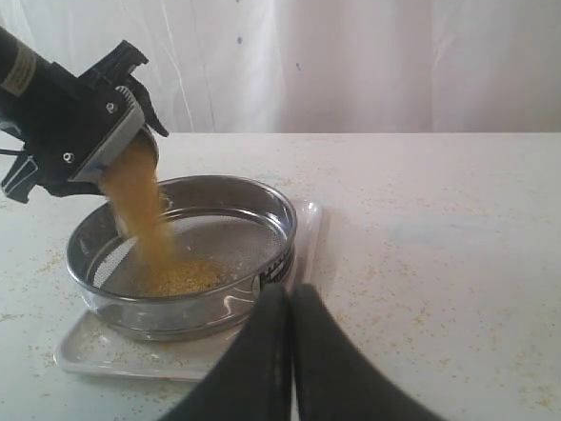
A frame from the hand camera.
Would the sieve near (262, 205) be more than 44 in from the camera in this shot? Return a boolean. False
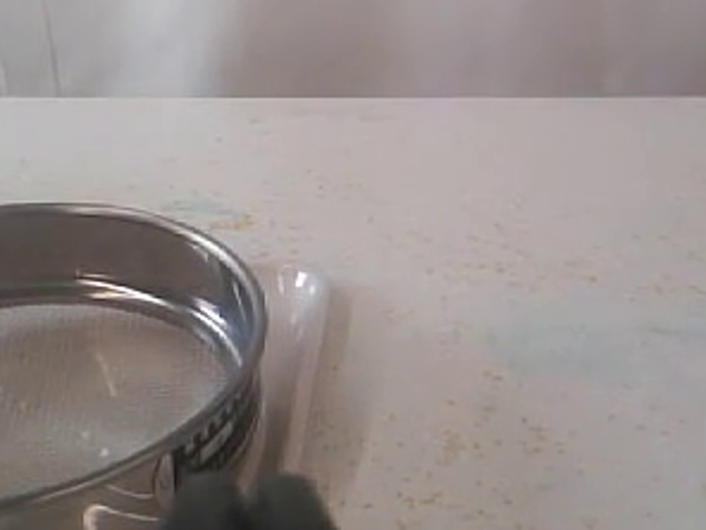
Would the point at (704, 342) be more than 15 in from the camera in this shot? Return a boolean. True
